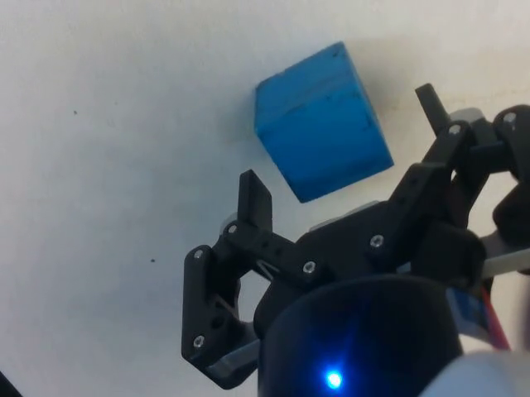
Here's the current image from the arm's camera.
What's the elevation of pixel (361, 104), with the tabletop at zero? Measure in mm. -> It's 52 millimeters up.
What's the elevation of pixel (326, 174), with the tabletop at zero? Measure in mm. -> It's 51 millimeters up.
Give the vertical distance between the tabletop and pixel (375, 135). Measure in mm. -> It's 52 millimeters up.
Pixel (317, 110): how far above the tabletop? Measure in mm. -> It's 50 millimeters up.
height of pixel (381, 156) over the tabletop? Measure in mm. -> It's 52 millimeters up.
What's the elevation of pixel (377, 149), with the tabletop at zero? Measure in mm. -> Its height is 52 millimeters.
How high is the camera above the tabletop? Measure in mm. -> It's 250 millimeters up.
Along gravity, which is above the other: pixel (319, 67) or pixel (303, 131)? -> It's pixel (303, 131).
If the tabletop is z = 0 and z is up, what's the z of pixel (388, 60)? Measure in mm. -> It's 0 millimeters up.
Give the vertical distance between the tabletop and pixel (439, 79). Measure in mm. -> Its height is 0 millimeters.
